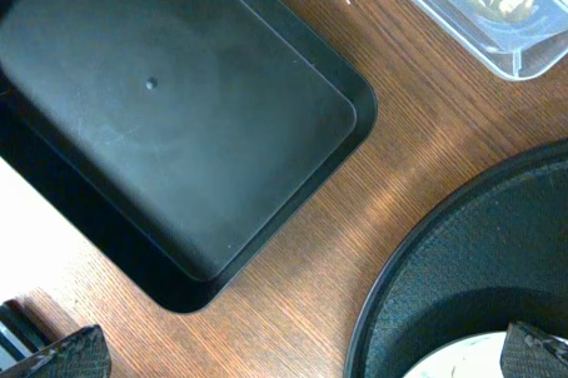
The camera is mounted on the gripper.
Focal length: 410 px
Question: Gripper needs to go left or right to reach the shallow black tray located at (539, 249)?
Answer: Right

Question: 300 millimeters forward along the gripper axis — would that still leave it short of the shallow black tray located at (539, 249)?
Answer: No

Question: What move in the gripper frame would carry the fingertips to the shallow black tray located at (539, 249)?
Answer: 157 millimeters right, 77 millimeters down and 160 millimeters forward

